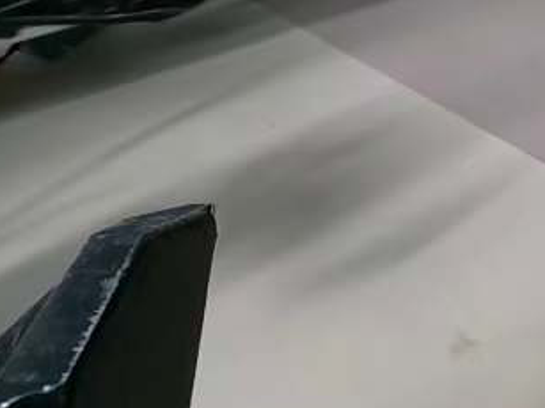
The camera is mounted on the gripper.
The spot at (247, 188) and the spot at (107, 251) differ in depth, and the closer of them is the spot at (107, 251).
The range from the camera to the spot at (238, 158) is 39.6 centimetres.
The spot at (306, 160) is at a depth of 38.3 centimetres.
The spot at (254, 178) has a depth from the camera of 38.1 centimetres.
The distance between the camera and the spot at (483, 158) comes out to 35.4 centimetres.
